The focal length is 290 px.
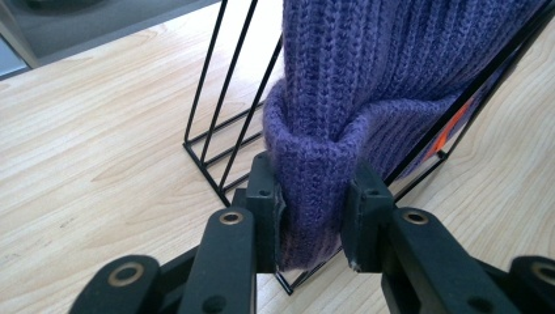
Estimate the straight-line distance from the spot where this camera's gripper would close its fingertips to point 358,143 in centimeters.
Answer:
4.2

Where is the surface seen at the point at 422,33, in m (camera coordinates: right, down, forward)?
(0.040, -0.034, 0.078)

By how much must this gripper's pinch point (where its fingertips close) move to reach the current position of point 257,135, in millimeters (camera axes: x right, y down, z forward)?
(-29, -28, 160)

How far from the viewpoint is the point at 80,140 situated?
0.874ft

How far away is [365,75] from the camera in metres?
0.071

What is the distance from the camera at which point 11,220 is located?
224 mm

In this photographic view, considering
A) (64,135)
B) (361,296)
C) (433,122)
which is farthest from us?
(64,135)

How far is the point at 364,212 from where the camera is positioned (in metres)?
0.073

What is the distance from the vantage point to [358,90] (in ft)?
0.236

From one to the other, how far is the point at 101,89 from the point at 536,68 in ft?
1.664

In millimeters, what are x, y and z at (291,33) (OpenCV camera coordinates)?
(3, -28, 64)

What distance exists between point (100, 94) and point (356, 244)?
320 mm

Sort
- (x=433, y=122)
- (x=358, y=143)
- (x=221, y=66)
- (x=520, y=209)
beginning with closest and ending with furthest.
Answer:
(x=358, y=143), (x=433, y=122), (x=520, y=209), (x=221, y=66)

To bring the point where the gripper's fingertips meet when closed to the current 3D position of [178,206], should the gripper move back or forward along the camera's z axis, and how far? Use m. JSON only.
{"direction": "forward", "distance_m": 0.120}

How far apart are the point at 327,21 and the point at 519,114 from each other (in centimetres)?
34.3

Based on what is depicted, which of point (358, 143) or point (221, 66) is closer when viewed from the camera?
point (358, 143)

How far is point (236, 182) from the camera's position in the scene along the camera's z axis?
9.57 inches

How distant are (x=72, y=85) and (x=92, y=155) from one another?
10.4 centimetres

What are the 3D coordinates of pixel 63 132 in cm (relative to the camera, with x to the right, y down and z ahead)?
(-20.6, -2.4, 27.1)

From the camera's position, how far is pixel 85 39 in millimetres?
1273

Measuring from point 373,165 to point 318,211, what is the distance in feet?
0.139

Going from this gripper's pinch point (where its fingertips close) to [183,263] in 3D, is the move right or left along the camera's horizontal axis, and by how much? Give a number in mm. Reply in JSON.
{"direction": "left", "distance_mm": 32}

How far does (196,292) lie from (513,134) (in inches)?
13.77

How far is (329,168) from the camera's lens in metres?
0.073

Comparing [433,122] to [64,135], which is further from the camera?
[64,135]

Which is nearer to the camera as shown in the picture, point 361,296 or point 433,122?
point 433,122

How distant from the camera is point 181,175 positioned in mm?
249
